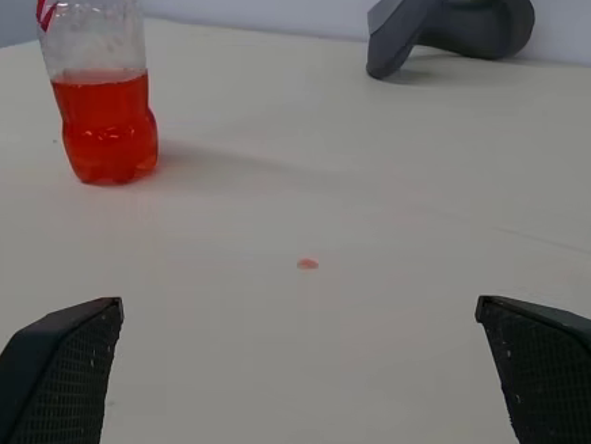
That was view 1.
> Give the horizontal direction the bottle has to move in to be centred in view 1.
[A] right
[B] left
[A] right
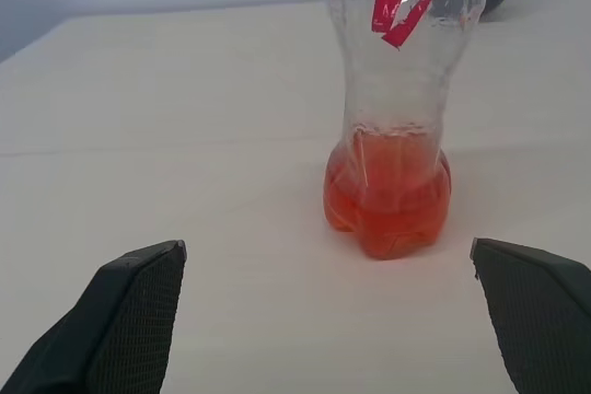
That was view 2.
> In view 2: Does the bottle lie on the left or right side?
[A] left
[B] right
[B] right
